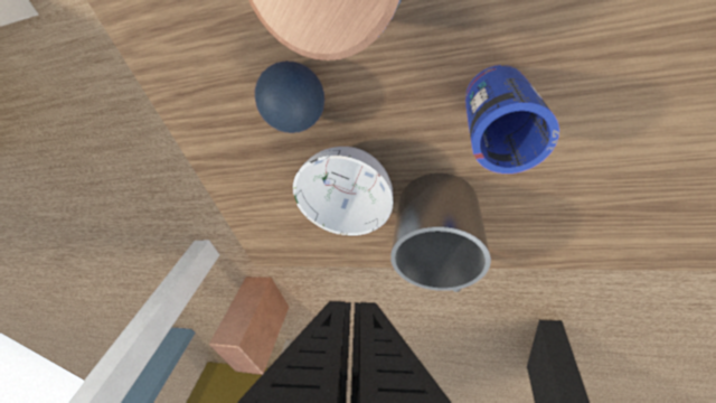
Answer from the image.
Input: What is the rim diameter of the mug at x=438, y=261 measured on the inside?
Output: 78mm
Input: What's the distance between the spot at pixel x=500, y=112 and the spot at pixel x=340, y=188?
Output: 188mm
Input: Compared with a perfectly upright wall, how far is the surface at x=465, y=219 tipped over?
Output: 1°
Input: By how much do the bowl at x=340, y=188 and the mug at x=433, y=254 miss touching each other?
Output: 10mm
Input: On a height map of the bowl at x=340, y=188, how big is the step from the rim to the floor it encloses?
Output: 44mm
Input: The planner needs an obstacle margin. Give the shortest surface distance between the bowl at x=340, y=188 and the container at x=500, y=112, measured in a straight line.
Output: 77mm
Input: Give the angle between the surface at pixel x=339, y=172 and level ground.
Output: 0°
